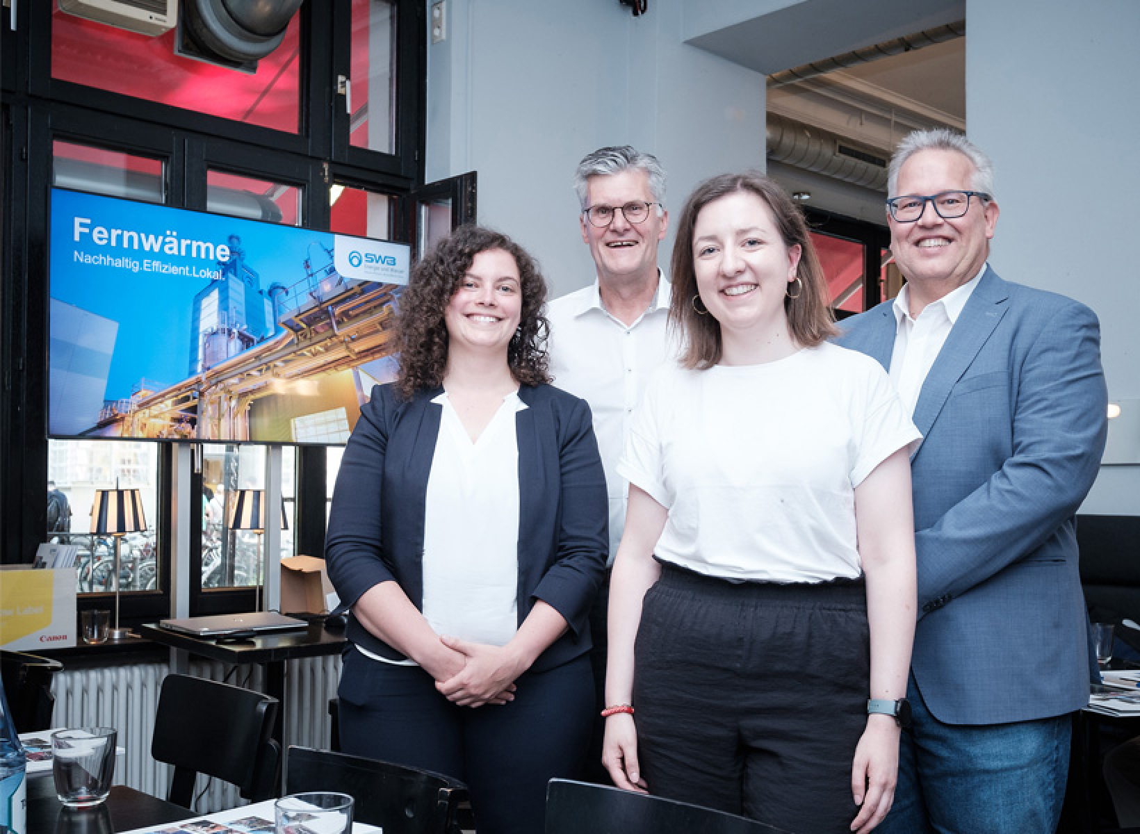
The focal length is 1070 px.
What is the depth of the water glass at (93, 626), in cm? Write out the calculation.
Edges: (95, 609), (95, 644)
Physical size ≈ 11.9 cm
Apparent size = 644 - 609 = 35 px
Depth = focal length · physical size / apparent size = 1070 · 11.9 / 35 = 363.8 cm
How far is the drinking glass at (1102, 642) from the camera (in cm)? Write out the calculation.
Edges: (1105, 623), (1102, 666)
Physical size ≈ 13.0 cm
Apparent size = √((1105 - 1102)² + (666 - 623)²) = 43 px
Depth = focal length · physical size / apparent size = 1070 · 13.0 / 43 = 323.5 cm
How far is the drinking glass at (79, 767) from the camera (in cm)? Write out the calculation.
Edges: (83, 727), (83, 806)
Physical size ≈ 11.8 cm
Apparent size = 806 - 727 = 79 px
Depth = focal length · physical size / apparent size = 1070 · 11.8 / 79 = 159.8 cm
